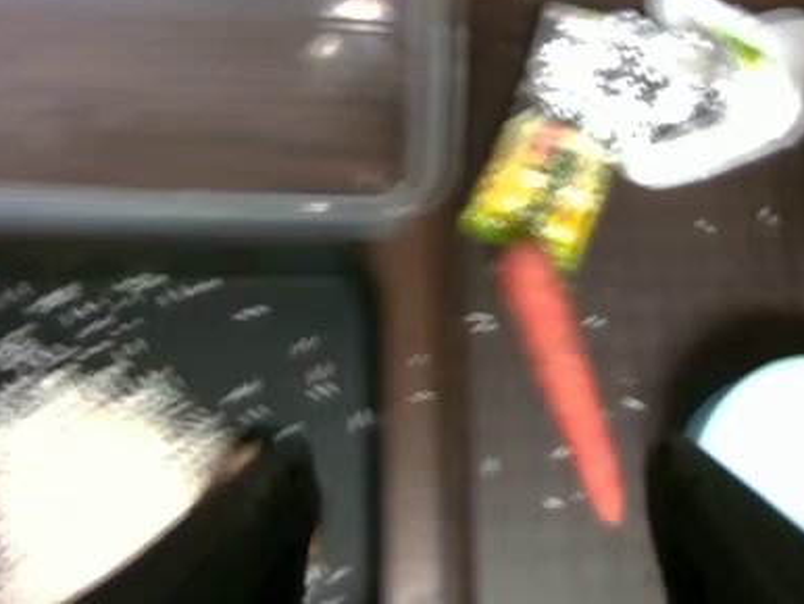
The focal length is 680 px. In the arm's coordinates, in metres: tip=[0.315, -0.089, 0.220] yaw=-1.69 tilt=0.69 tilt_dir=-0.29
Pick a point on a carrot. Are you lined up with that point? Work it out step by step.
Carrot: at (540, 303)
Where the gripper would land if lowered straight down: (411, 410)
Error right in the image ~ 0.056 m
Error up in the image ~ 0.048 m
Image right, in the arm's axes = (cos(yaw), sin(yaw)) = (cos(-1.69), sin(-1.69)) = (-0.119, -0.993)
Image up, in the arm's axes = (-sin(yaw), cos(yaw)) = (0.993, -0.119)
Move = error right * image right + error up * image up = 0.056 * (-0.119, -0.993) + 0.048 * (0.993, -0.119) = (0.041, -0.061) m
Goal = tip + move = (0.315, -0.089) + (0.041, -0.061) = (0.356, -0.150) m
Length of the move = sqrt(0.041**2 + (-0.061)**2) = 0.073 m
Lined up (within 0.02 m)? 0.073 >= 0.02, so no
